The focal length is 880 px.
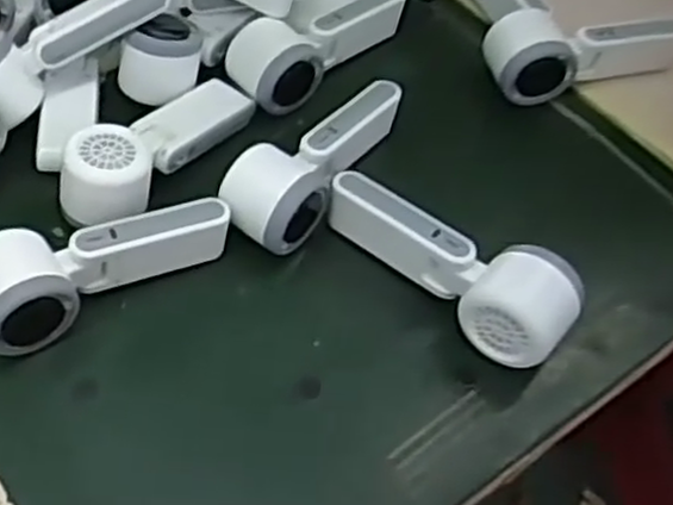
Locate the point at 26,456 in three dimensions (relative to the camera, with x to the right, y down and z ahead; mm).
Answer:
(-170, 113, 476)

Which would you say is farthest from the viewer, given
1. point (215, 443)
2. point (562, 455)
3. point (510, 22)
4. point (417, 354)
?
point (562, 455)

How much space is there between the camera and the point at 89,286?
529 mm

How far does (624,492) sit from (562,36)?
0.804m

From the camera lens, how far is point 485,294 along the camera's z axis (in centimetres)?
53.8

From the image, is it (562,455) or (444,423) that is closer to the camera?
(444,423)

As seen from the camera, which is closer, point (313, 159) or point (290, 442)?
point (290, 442)

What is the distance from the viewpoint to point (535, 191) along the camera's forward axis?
0.644 m

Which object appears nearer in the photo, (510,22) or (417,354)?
(417,354)

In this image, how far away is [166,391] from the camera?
1.682 feet

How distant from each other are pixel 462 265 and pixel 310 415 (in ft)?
0.428

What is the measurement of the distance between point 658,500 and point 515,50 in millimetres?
763

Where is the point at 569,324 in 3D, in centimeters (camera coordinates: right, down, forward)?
(13.4, 4.1, 54.1)

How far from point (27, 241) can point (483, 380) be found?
285 mm

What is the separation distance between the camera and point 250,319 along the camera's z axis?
555 millimetres

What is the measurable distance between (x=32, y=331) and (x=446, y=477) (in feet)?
0.811

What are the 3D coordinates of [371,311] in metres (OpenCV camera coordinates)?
(0.021, 0.037, 0.576)

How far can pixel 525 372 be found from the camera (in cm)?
55.4

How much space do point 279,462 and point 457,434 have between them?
0.106m

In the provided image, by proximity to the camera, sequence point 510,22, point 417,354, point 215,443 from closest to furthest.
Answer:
point 215,443 → point 417,354 → point 510,22

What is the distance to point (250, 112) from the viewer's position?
2.126 feet

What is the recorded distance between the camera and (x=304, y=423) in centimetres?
51.8

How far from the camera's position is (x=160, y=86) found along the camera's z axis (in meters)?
0.637
